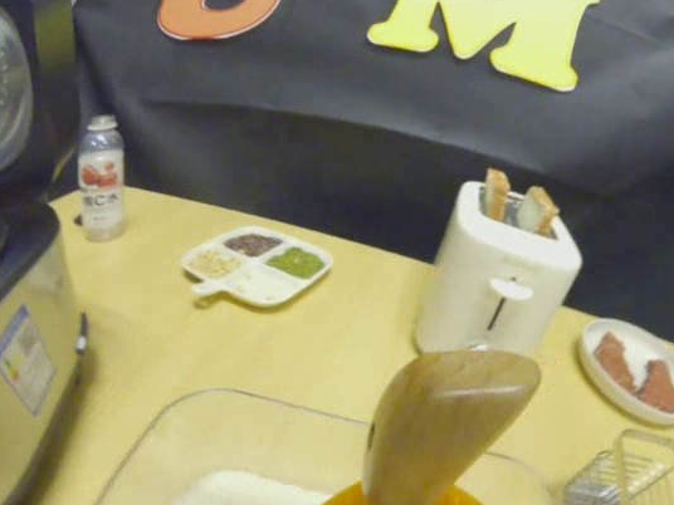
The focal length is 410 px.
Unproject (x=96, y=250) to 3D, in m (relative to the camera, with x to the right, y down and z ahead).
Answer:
(-0.337, -0.019, 0.495)

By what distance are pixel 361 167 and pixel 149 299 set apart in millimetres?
418

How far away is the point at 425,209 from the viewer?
2.214 ft

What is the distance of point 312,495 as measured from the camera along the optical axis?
0.228 metres

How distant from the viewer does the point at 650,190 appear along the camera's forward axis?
22.03 inches

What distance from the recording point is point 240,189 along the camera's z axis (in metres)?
0.732

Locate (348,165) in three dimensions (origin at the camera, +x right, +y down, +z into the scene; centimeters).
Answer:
(1.7, -17.0, 67.7)

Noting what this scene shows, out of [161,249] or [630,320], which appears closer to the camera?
[161,249]

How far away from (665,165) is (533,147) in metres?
0.261

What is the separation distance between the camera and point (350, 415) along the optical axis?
30.7 cm

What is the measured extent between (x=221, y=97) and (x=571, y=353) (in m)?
0.725

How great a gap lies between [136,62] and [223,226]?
1.530 feet

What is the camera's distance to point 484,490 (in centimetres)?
24.0

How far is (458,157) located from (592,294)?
390 mm

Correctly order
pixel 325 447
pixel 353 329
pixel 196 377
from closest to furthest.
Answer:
1. pixel 325 447
2. pixel 196 377
3. pixel 353 329

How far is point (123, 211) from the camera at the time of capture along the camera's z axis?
0.517 meters

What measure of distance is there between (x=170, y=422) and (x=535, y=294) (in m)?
0.329

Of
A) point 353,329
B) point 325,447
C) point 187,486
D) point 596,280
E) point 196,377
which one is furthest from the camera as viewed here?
point 596,280

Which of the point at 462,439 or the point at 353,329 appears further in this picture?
the point at 353,329

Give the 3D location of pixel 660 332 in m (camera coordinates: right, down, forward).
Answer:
(0.676, 0.160, 0.635)

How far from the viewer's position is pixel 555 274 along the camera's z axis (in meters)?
0.314

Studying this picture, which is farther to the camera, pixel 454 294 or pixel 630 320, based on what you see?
pixel 630 320

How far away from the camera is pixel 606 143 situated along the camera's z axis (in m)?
0.558
